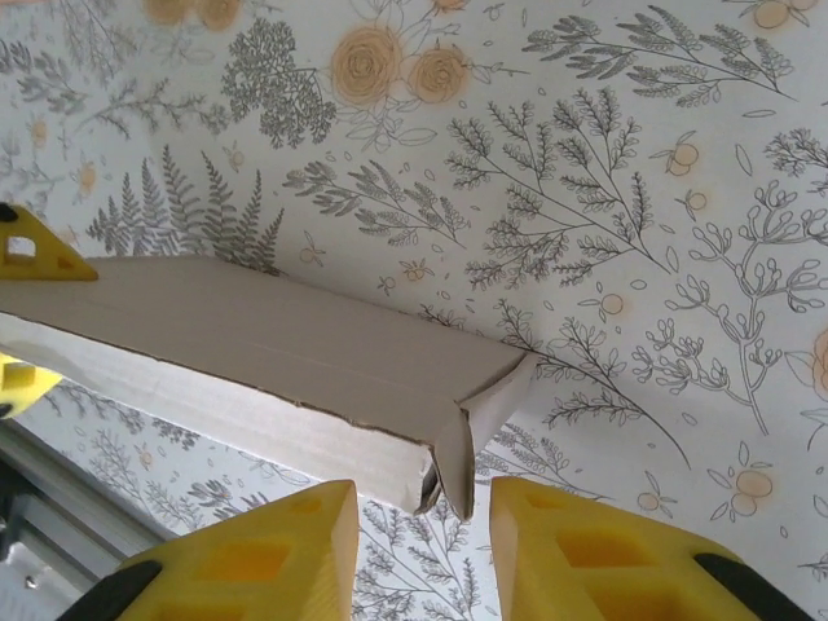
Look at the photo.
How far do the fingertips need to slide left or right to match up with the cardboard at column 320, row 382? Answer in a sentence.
Taken left-right from the claw, the cardboard at column 320, row 382 is located 2.7 cm left.

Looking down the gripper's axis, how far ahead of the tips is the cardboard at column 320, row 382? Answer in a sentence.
For the fingertips to be even with the cardboard at column 320, row 382, the arm must advance 4.5 cm.

